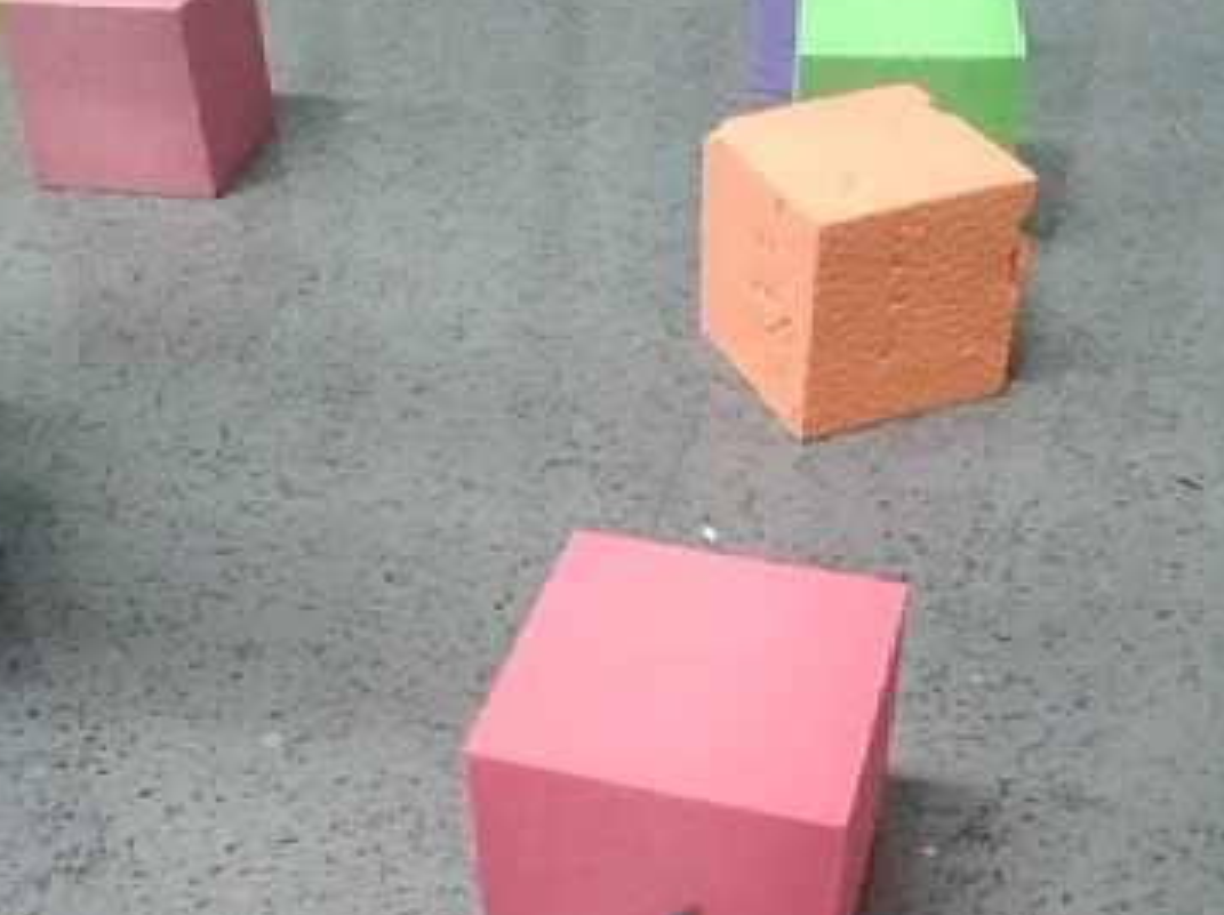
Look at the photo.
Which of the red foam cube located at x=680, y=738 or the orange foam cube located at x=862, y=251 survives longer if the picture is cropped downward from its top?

the red foam cube

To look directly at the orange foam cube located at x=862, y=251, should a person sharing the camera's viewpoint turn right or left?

right

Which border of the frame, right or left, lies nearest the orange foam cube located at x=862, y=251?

right

